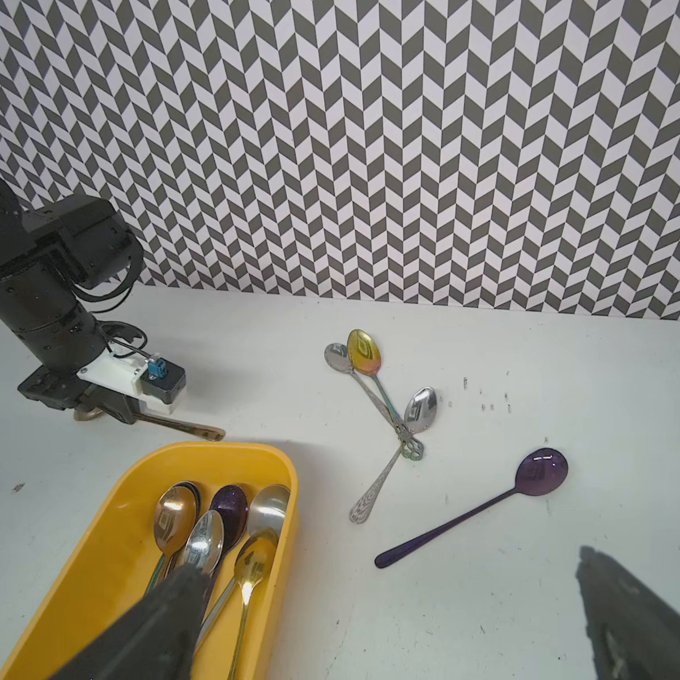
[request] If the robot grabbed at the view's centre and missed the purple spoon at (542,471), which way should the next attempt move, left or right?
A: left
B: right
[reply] B
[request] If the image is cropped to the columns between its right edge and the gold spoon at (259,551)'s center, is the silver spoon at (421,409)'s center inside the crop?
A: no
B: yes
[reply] B
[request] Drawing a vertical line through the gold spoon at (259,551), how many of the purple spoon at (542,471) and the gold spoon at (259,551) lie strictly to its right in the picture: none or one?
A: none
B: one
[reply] B
